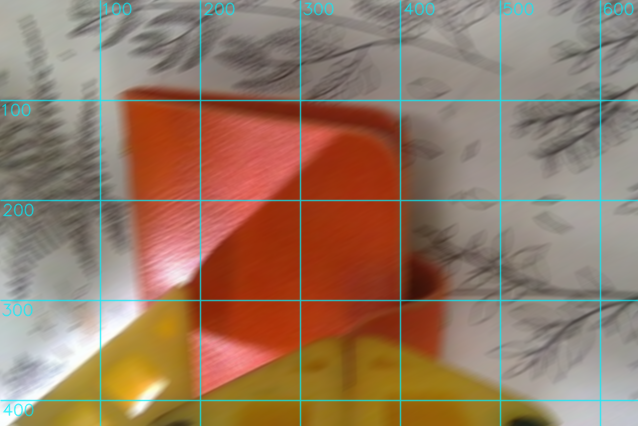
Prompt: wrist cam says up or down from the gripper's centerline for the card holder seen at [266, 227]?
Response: It's up.

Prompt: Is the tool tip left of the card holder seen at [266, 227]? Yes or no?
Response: No.

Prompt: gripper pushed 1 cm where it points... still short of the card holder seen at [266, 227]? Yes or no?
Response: Yes.

